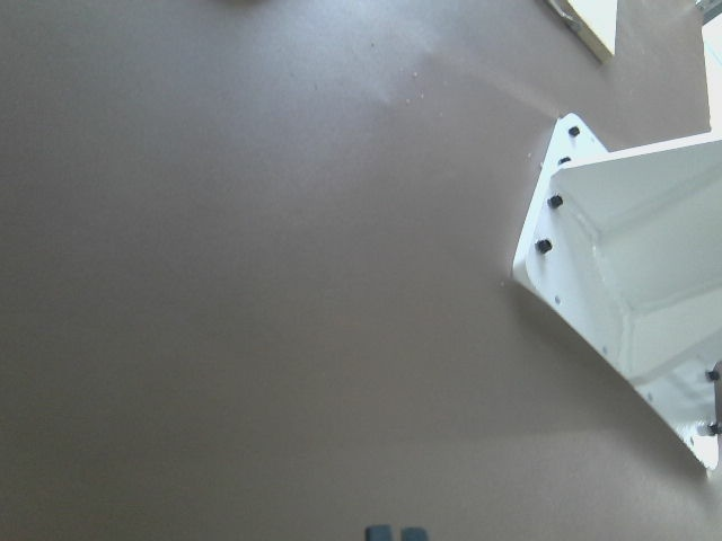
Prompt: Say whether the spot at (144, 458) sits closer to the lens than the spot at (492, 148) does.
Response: Yes

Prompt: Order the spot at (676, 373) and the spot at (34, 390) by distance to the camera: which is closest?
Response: Pretty sure it's the spot at (34, 390).

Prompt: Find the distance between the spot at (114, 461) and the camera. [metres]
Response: Depth: 0.195 m.

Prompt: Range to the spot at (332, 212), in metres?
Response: It's roughly 0.308 m from the lens.

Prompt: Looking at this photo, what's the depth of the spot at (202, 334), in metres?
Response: Depth: 0.234 m.

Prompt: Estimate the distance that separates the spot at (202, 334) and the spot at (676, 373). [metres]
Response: Somewhere around 0.416 m.

